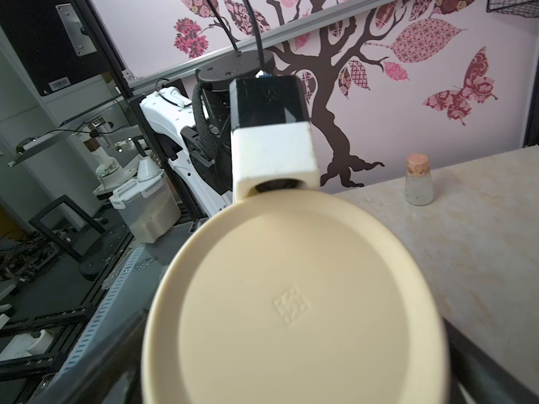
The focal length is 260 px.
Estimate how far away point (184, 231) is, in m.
0.856
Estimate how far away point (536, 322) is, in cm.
40.2
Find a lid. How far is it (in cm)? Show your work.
Position in the image: (293, 322)
Edge pixels: (152, 302), (433, 302)
Span in pixels = 433 - 152 = 281 px
True span ≈ 7.6 cm
Depth = focal length × true span / span in pixels = 260 × 7.6 / 281 = 7.0 cm
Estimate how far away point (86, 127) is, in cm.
85.6
